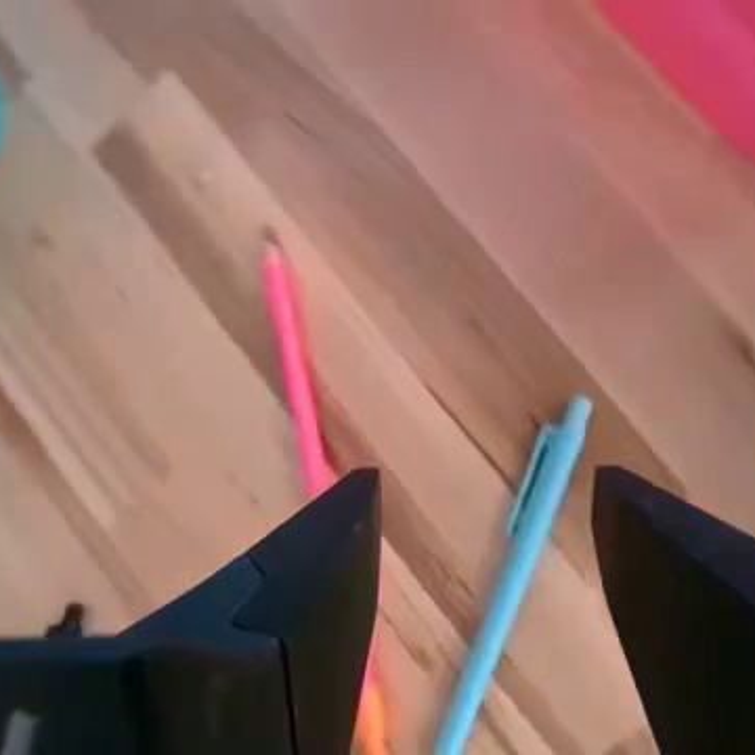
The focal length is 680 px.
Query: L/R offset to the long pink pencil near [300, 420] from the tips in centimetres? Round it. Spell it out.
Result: Left: five centimetres
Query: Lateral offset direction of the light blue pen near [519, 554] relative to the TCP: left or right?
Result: Right
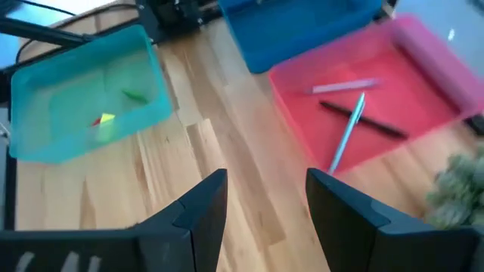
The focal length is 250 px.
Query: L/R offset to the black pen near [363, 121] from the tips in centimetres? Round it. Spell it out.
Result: Right: eighteen centimetres
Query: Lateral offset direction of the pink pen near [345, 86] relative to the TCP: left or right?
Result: Right
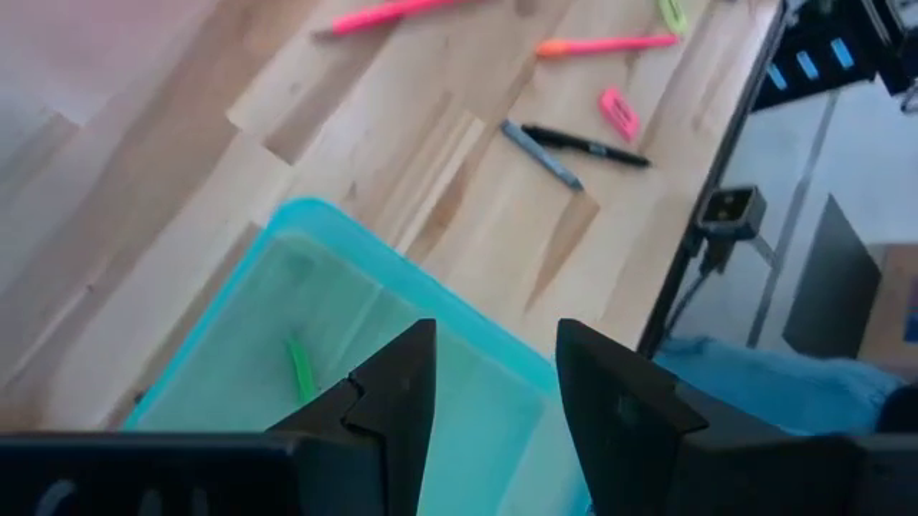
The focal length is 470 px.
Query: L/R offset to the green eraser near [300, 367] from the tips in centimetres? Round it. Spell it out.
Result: Left: eleven centimetres
